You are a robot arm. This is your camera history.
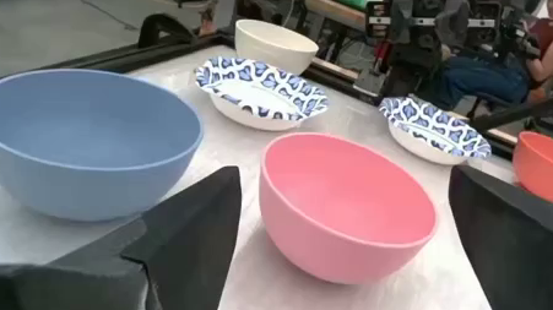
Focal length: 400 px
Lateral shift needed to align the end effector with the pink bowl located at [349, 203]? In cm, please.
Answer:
right 2.8cm
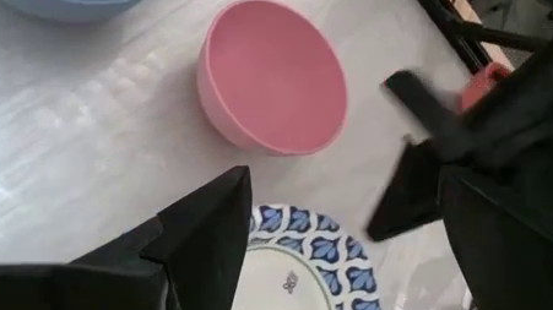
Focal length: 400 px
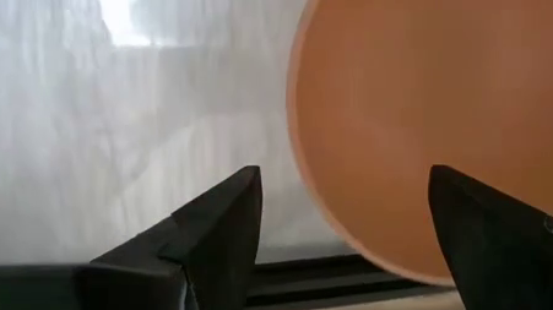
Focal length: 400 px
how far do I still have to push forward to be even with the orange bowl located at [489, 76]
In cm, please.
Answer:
approximately 9.8cm
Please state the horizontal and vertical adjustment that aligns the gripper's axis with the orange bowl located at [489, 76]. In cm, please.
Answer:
right 8.0cm and up 0.6cm
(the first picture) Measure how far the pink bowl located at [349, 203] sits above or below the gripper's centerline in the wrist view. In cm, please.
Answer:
down 15.8cm
